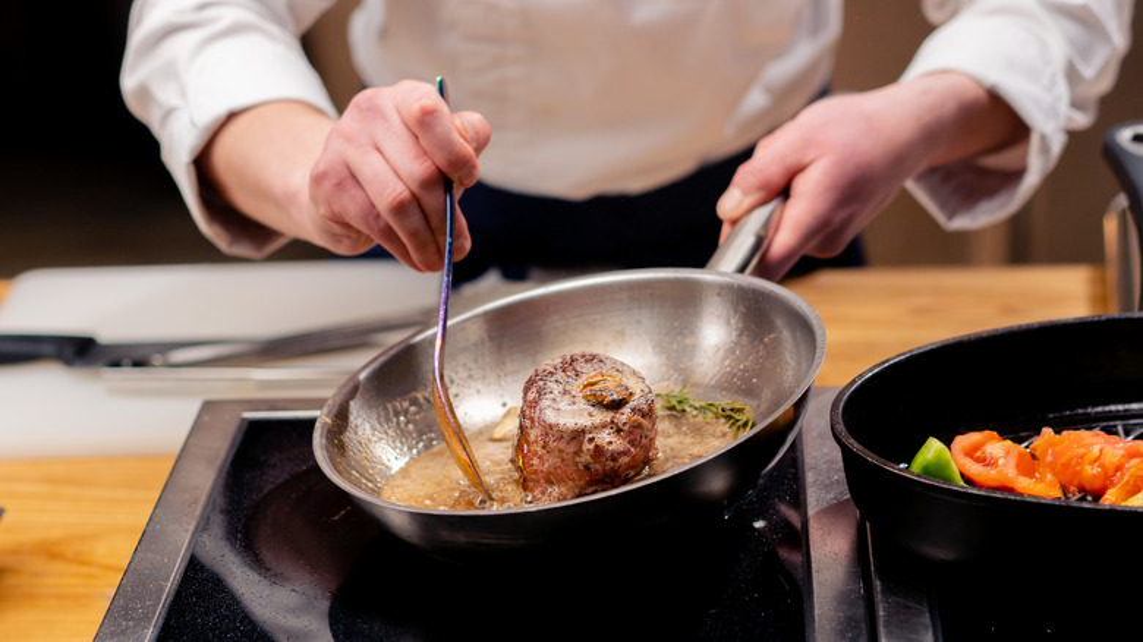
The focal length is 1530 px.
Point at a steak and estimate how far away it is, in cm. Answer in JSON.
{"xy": [583, 427], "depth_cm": 71.6}
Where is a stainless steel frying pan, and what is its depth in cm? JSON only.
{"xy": [582, 318], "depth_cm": 86.9}
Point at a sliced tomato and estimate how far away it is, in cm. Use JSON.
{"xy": [1003, 465], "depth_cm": 70.3}
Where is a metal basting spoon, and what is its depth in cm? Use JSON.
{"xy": [438, 352], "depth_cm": 77.2}
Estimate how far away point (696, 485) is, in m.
0.66
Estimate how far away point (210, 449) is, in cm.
83.4
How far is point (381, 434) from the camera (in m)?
0.80
